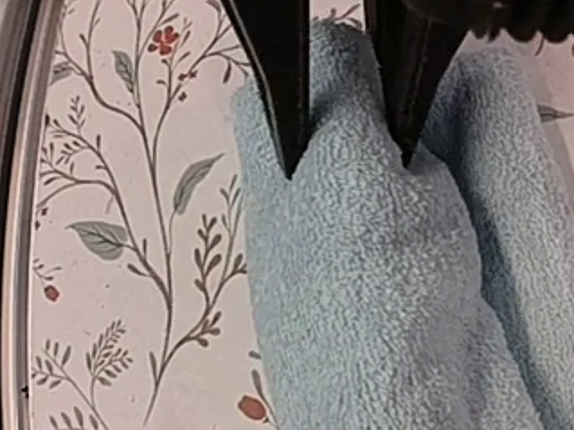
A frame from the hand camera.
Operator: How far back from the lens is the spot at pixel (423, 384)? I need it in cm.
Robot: 13.4 cm
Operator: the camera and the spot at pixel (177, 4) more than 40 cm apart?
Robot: no
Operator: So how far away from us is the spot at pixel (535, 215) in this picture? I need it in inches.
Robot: 7.0 in
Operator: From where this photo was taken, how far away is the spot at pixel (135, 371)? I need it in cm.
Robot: 22.3 cm
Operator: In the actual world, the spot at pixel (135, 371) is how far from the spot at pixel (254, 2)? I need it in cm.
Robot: 14.6 cm
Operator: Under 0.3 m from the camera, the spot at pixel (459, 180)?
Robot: yes
